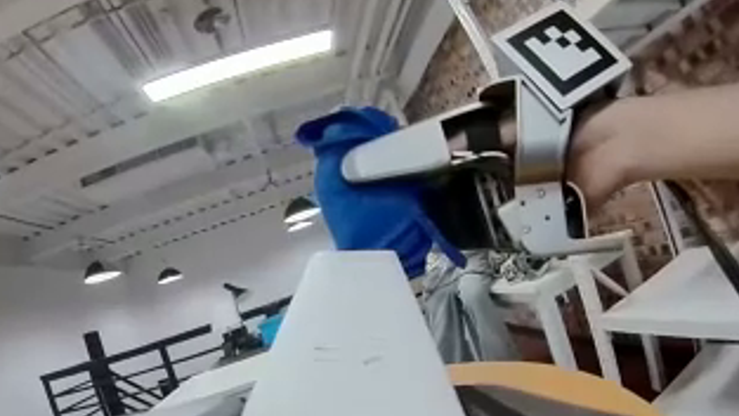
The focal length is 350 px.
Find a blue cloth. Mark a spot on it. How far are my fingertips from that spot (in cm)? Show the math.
Where the fingertips would meet: at (357, 384), depth ≈ 11.0 cm
Blue cloth: at (364, 213), depth ≈ 22.0 cm
Forward = object depth - fingertip depth = 22.0 - 11.0 = 11.0 cm
Right of the fingertips ≈ 1.2 cm
Down from the fingertips ≈ -5.8 cm
Distance = √(forward² + right² + down²) = √(11.0² + 1.2² + (-5.8)²) = 12.5 cm
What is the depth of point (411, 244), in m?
0.21
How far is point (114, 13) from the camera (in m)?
1.76
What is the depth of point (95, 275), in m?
3.58
